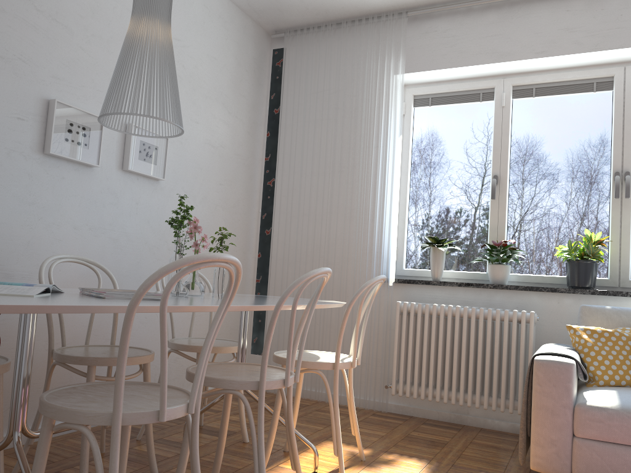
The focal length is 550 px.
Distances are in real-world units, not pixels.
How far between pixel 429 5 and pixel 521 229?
5.67 ft

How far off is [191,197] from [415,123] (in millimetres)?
1801

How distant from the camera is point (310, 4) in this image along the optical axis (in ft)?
13.2

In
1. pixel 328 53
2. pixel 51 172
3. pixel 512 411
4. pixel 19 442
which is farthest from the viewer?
pixel 328 53

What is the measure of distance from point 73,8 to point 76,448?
2209mm

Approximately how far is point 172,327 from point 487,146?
100 inches

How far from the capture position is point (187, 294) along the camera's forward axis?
83.7 inches

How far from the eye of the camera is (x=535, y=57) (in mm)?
3631

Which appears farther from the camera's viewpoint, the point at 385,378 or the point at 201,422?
the point at 385,378

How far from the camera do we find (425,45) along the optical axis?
13.0ft

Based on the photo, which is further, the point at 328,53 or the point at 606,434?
the point at 328,53

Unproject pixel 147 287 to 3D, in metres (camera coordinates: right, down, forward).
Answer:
(-0.39, 0.10, 1.27)

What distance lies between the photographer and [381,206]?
3.93 meters

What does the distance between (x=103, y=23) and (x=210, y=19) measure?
1.01 meters

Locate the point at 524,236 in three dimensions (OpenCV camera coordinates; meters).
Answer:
(1.45, -0.06, 3.80)

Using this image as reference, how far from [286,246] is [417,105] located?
148cm

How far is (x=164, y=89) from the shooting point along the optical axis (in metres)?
2.05

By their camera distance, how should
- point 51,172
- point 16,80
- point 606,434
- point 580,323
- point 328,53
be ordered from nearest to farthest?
point 606,434
point 16,80
point 51,172
point 580,323
point 328,53

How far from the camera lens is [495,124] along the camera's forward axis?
154 inches

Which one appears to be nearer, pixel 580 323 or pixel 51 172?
pixel 51 172

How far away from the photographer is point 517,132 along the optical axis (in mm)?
3884

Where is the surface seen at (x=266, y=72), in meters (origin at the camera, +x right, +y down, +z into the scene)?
(-0.41, -1.43, 4.53)

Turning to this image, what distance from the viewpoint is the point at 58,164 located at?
2.77m
